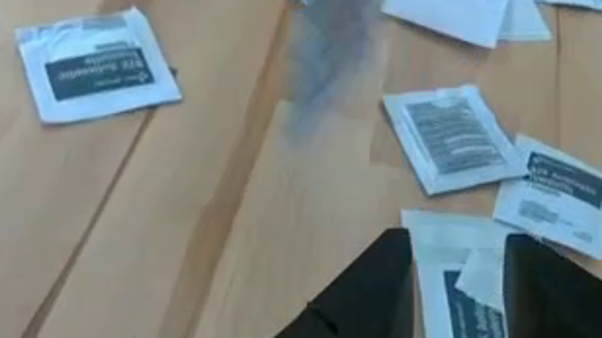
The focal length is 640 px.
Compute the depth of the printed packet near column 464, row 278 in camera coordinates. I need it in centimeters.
about 23.4cm

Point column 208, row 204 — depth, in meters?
about 0.240m

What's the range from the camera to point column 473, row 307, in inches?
about 8.9in

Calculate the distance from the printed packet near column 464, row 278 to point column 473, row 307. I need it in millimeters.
about 12mm

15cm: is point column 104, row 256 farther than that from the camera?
yep

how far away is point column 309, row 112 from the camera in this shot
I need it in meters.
about 0.275m

